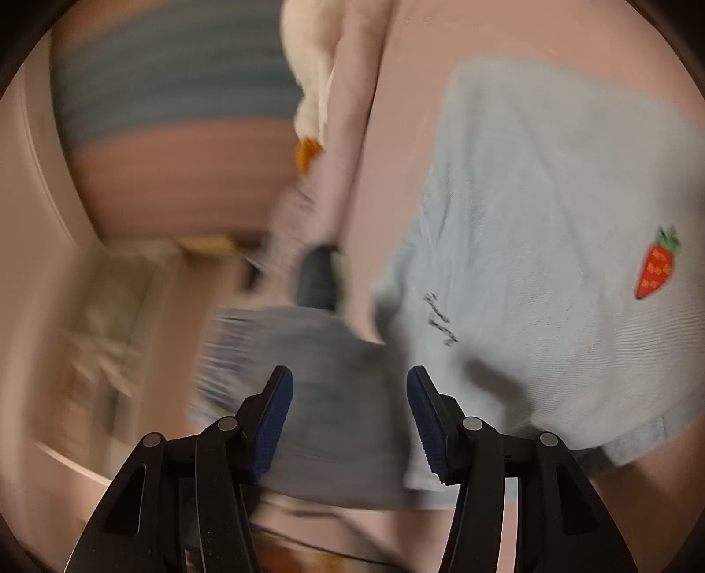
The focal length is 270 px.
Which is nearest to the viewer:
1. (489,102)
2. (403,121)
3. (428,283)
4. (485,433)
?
(485,433)

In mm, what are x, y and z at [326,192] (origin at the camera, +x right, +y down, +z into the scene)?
(-61, -256, 600)

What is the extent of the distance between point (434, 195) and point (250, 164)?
1447 millimetres

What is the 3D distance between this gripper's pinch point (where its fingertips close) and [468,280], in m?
0.080

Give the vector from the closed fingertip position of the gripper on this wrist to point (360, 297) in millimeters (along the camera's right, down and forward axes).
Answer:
(12, -43, 330)

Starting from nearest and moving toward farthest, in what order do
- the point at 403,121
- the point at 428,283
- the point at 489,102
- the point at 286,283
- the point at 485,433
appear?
the point at 485,433, the point at 489,102, the point at 428,283, the point at 403,121, the point at 286,283

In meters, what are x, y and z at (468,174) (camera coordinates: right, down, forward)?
(0.066, -0.072, 0.131)

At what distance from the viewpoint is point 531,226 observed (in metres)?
0.088

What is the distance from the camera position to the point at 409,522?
0.180 metres

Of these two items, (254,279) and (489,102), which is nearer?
(489,102)

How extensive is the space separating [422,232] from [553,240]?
128 mm

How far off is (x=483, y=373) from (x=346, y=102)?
1.685 ft

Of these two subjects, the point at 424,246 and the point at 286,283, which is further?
the point at 286,283

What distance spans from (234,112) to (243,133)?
0.136 m

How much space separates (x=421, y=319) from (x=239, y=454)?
16.3 cm

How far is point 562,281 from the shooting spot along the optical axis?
0.073 meters

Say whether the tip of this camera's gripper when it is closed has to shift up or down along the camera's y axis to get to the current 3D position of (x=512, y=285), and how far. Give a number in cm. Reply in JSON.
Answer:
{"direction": "up", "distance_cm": 4.3}

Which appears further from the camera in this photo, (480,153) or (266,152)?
(266,152)

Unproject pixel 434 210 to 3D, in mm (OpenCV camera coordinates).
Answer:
(57, -62, 173)

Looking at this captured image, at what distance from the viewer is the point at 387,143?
0.306m

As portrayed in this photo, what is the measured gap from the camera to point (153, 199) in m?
1.312

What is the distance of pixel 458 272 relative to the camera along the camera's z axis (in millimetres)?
149

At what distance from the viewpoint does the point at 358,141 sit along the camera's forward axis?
47.7 cm

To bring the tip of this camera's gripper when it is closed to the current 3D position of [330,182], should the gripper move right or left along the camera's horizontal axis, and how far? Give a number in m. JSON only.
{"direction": "left", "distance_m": 0.051}

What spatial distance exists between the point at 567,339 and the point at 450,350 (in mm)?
88

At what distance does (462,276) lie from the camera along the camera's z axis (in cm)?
14.4

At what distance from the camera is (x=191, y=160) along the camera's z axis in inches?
46.46
